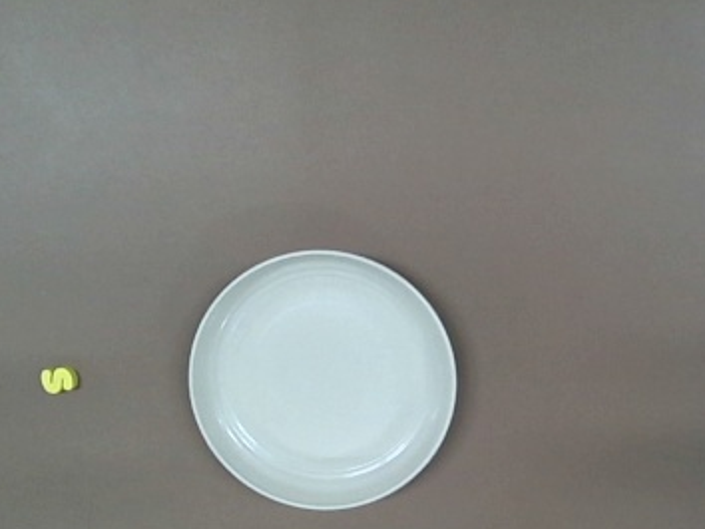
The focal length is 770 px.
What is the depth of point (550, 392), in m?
0.59
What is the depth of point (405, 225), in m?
0.57
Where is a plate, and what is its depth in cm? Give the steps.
Position in the image: (323, 382)
Endpoints: (190, 379), (455, 379)
Apparent span = 455 - 190 = 265 px
Physical span ≈ 19.8 cm
Distance from the camera = focal length · physical span / apparent span = 770 · 19.8 / 265 = 57.5 cm
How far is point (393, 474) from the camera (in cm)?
59.4
